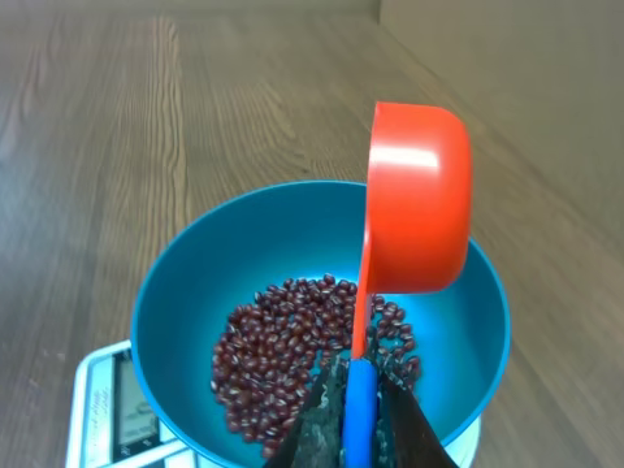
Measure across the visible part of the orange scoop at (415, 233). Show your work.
Physical span ~ 3.0 cm
Edges: (366, 229), (468, 239)
Span in pixels = sqrt((468 - 366)**2 + (239 - 229)**2) = 102 px
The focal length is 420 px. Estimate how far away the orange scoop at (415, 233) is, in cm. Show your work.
Distance = focal length * physical span / span in pixels = 420 * 3.0 / 102 = 12.4 cm
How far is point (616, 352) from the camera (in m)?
0.310
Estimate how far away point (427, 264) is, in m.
0.121
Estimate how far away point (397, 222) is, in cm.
11.5
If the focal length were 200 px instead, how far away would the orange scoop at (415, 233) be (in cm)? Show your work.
Distance = focal length * physical span / span in pixels = 200 * 3.0 / 102 = 5.9 cm
